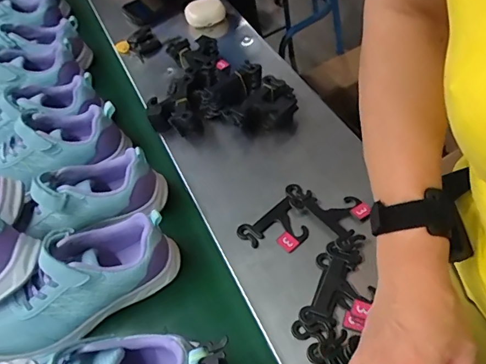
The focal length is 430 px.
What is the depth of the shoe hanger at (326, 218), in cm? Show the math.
Endpoints: (286, 194), (367, 212)
Physical size ≈ 10.1 cm
Size in pixels = √((367 - 286)² + (212 - 194)²) = 83 px
Depth = focal length · physical size / size in pixels = 430 · 10.1 / 83 = 52.3 cm
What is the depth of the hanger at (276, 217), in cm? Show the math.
Endpoints: (245, 241), (296, 201)
Physical size ≈ 7.8 cm
Size in pixels = √((296 - 245)² + (241 - 201)²) = 65 px
Depth = focal length · physical size / size in pixels = 430 · 7.8 / 65 = 51.6 cm
